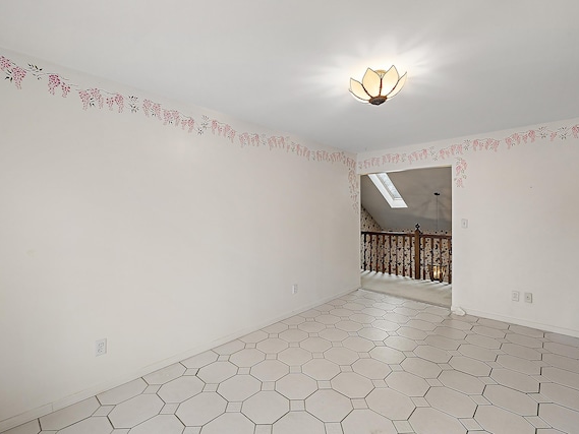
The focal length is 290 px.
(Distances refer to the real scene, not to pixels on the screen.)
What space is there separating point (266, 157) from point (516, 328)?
344 cm

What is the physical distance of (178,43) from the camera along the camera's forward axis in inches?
68.0

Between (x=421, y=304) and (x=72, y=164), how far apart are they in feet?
14.0

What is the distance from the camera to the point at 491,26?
1506 millimetres

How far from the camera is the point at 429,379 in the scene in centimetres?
226

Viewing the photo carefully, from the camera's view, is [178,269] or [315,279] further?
[315,279]

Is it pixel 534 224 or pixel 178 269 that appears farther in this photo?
pixel 534 224

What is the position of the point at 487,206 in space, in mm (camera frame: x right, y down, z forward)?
(2453, -126, 3522)

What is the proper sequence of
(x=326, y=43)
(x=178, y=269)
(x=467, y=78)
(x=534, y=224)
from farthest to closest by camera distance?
(x=534, y=224) > (x=178, y=269) > (x=467, y=78) > (x=326, y=43)

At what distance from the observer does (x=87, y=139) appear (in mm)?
2147

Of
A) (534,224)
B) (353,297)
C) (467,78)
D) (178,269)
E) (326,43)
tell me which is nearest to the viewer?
(326,43)

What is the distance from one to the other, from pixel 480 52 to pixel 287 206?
7.87ft

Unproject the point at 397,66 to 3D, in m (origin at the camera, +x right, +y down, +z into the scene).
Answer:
(0.72, -1.01, 1.93)

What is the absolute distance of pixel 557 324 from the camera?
10.1 feet

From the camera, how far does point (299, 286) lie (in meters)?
3.81

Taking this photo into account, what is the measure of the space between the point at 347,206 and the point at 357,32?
319cm

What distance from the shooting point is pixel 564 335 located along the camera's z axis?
301 centimetres

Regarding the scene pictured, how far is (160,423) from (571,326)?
13.0 feet

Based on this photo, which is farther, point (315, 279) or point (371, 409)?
point (315, 279)

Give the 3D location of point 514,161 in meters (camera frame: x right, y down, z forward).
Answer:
(2.63, -0.65, 3.33)

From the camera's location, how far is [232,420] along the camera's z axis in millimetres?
1875

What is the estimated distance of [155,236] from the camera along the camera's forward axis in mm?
2492

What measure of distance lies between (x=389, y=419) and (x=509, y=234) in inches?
107
